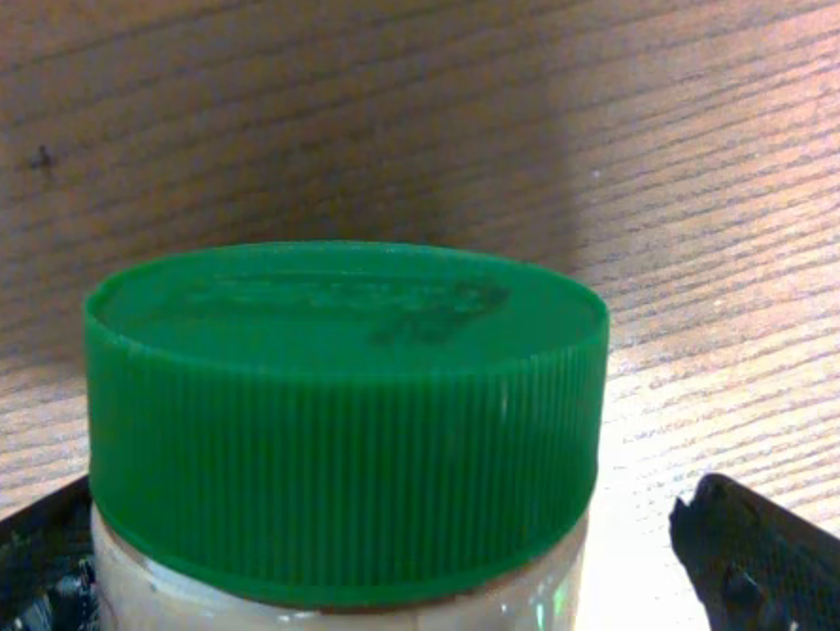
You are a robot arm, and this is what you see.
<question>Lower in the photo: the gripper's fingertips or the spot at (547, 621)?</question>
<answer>the spot at (547, 621)</answer>
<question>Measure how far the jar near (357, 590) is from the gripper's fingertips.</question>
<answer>~35 millimetres</answer>
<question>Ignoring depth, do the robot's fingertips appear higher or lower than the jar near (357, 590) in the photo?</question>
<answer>higher</answer>
